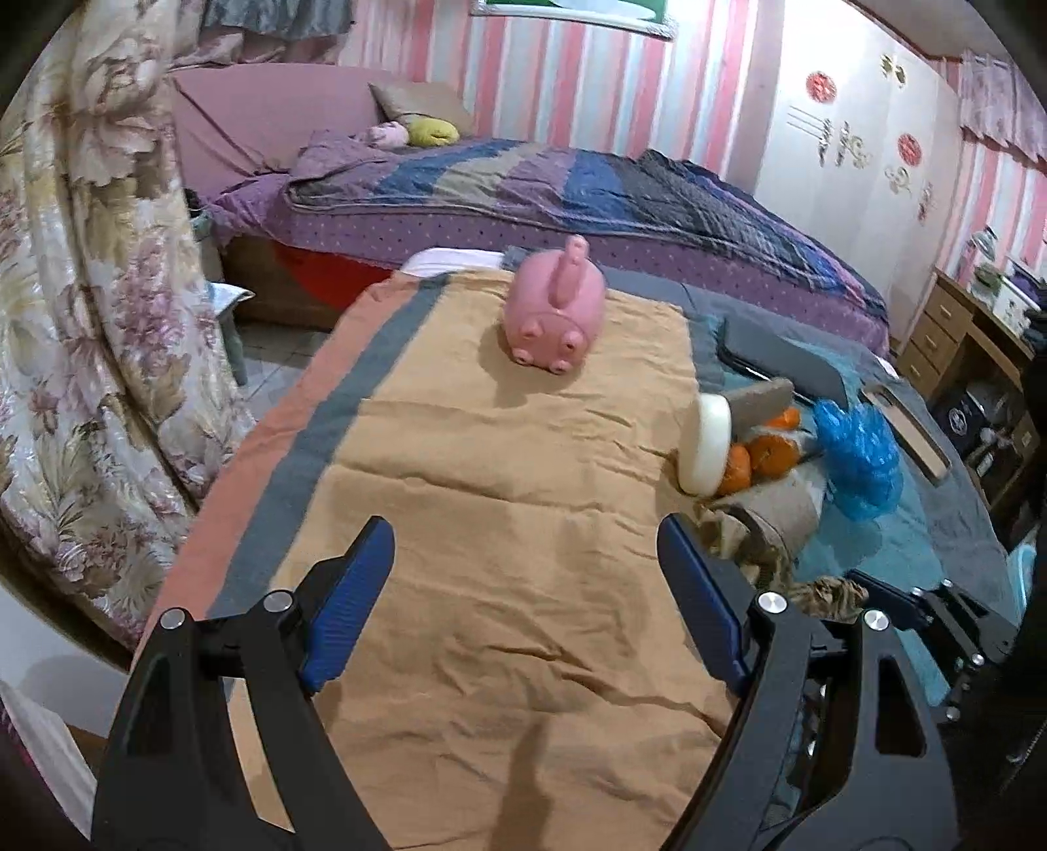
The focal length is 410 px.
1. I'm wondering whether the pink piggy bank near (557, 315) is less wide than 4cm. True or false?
False.
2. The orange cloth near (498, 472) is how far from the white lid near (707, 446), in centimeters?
11.4cm.
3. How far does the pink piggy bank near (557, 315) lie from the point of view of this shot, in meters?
0.264m.
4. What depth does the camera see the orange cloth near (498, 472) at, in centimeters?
21.9cm.
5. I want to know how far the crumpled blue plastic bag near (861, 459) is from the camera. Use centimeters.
19.1cm.
